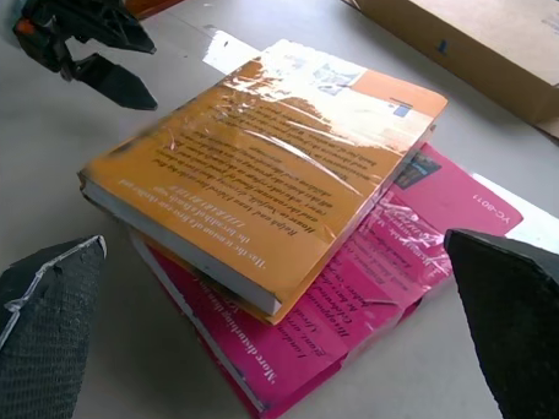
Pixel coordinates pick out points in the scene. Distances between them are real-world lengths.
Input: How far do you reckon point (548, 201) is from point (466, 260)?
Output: 33.5cm
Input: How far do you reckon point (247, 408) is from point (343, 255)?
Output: 9.5cm
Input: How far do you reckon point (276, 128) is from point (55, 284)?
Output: 23.8cm
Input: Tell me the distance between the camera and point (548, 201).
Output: 38.8cm
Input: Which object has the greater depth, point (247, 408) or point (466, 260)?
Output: point (247, 408)
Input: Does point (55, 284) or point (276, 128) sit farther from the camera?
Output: point (276, 128)
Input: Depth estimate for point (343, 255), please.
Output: 27.3cm
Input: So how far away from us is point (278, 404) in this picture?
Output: 22.3cm
